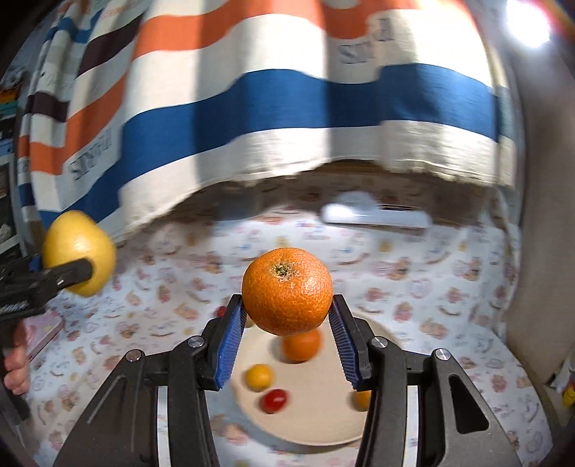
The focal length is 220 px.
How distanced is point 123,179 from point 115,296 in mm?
305

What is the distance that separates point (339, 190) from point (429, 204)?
0.166 metres

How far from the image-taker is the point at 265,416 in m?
0.160

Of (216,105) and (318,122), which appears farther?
(318,122)

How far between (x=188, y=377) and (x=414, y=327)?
0.323 m

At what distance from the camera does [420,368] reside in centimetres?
6.0

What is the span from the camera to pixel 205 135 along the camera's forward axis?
22.2 cm

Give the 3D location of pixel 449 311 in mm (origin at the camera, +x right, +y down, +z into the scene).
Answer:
(242, 103, 253)

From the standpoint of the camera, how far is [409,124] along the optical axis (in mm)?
172

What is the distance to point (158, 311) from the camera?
0.322 meters

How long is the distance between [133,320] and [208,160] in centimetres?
29.0

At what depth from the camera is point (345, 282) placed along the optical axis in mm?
290

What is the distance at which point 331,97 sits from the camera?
0.236 m

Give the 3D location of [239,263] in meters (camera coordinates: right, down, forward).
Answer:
(-0.066, 0.029, 0.299)

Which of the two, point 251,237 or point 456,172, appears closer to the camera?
point 456,172

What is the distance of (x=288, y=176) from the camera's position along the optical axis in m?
0.213

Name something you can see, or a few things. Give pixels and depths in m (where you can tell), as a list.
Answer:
- beige plate [316,406]: 0.175 m
- red cherry tomato [274,400]: 0.169 m
- beige wall [539,251]
- small yellow fruit [258,377]: 0.190 m

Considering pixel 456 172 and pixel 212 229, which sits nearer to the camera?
pixel 456 172
